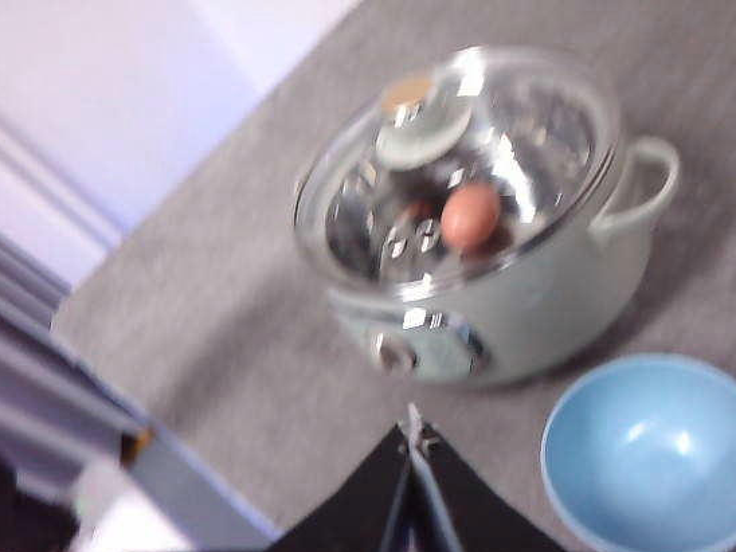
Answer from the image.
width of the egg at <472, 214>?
4.4 centimetres.
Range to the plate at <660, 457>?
37.1 centimetres.
